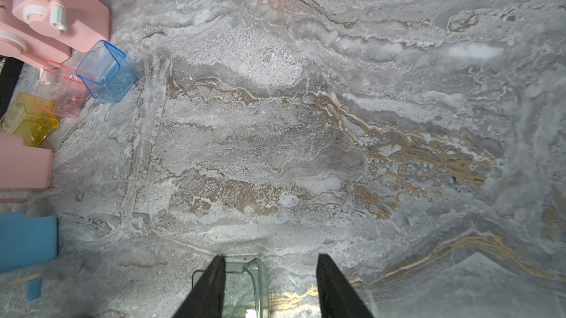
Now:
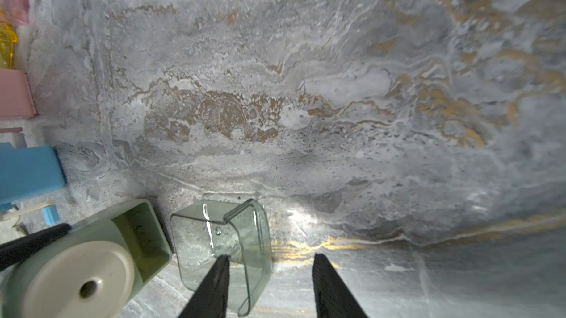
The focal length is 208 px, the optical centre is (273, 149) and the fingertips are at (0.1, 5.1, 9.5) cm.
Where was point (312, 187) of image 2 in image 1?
[300, 247]
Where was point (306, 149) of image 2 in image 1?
[296, 220]
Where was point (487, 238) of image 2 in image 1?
[401, 274]
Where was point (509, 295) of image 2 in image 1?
[420, 313]
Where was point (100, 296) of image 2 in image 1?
out of view
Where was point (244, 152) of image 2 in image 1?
[252, 222]
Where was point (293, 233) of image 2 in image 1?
[286, 285]
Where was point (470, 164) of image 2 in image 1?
[385, 228]
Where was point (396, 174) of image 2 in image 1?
[350, 235]
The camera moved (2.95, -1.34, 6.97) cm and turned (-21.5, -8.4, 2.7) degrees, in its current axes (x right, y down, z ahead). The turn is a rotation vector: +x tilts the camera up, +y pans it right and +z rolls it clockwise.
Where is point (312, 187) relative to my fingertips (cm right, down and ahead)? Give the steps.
Match in image 1: (300, 247)
Lens distortion: small, but non-square pixels can throw off triangulation
Depth by eye: about 11.7 cm
Right of the camera = (x - centre x) * depth / focal length = (312 - 273) * 11.7 / 208 = 2.2 cm
Down from the camera = (y - centre y) * depth / focal length = (187 - 149) * 11.7 / 208 = 2.1 cm
Offset = (right, down, depth) - fingertips = (2.2, 2.1, 11.7) - (0.1, 5.1, 9.5) = (2.1, -3.0, 2.2) cm
If I closed now, would that point be between the fingertips? no
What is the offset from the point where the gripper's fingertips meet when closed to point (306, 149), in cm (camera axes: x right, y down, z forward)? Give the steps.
Match in image 1: (296, 220)
Lens distortion: small
Without the rotation = (296, 220) rotated by (21.5, 8.4, -2.7) degrees = (327, 138)
Disparity in x = 327 - 306 = 21 px
Pixels from centre = 327 - 273 = 54 px
Depth = (focal length * move right - pixels from centre * move ahead) / disparity = (208 * 2.95 - 54 * 6.97) / 21 = (613.6 - 376.38) / 21 = 237.22 / 21 = 11.3 cm
Right of the camera = (x - centre x) * depth / focal length = (306 - 273) * 11.3 / 208 = 1.8 cm
Down from the camera = (y - centre y) * depth / focal length = (149 - 149) * 11.3 / 208 = 0.0 cm
Offset = (right, down, depth) - fingertips = (1.8, 0.0, 11.3) - (0.1, 5.1, 9.5) = (1.7, -5.1, 1.8) cm
If I closed now, would that point be between the fingertips? no
